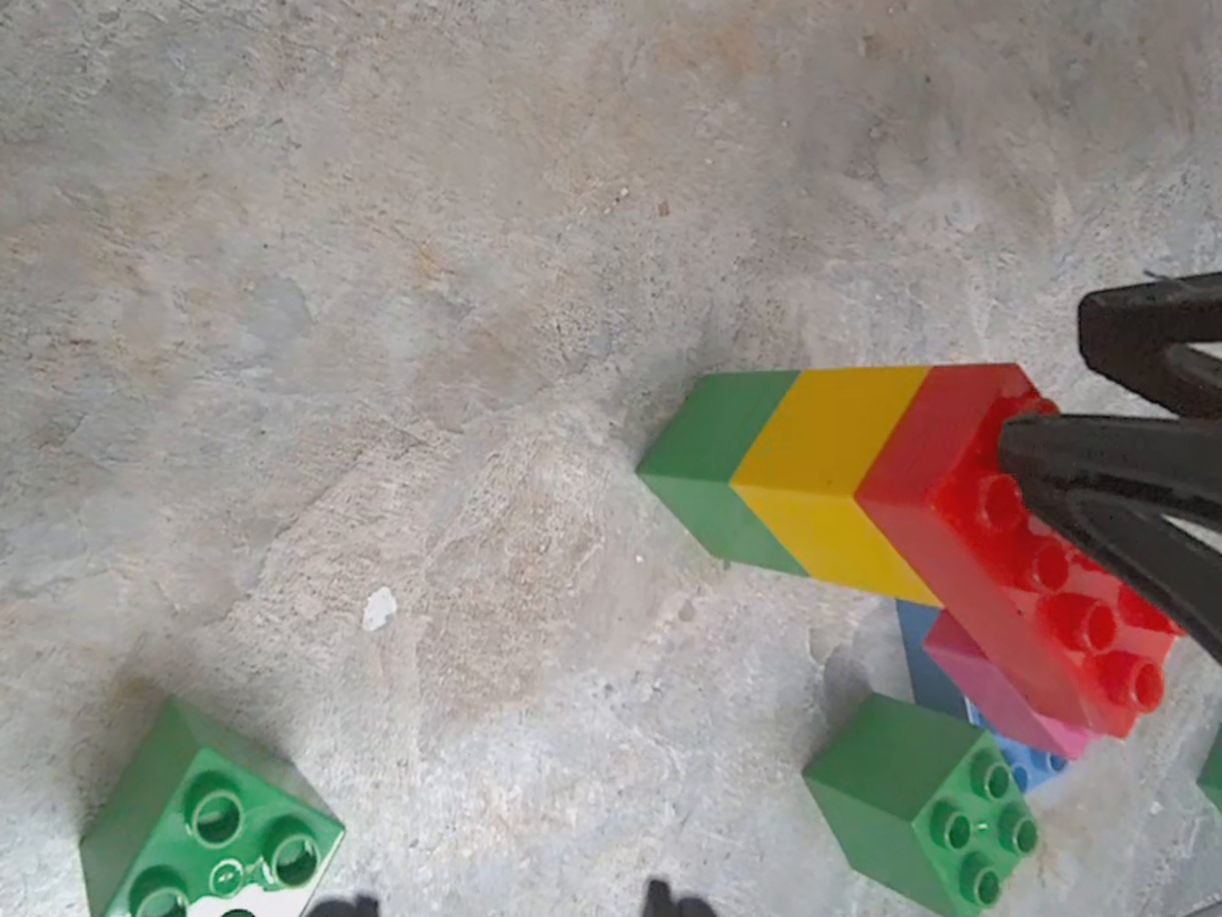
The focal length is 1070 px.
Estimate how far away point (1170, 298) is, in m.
0.18
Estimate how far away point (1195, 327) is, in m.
0.18
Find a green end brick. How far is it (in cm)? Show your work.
Position in the image: (915, 784)
Edge pixels: (870, 878), (977, 728)
Span in the image = √((977 − 870)² + (878 − 728)²) = 184 px
Physical span ≈ 4.5 cm
Distance from the camera = focal length × physical span / span in the image = 1070 × 4.5 / 184 = 26.2 cm
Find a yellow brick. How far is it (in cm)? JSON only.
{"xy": [819, 445], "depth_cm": 21.7}
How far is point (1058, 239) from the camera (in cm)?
32.8
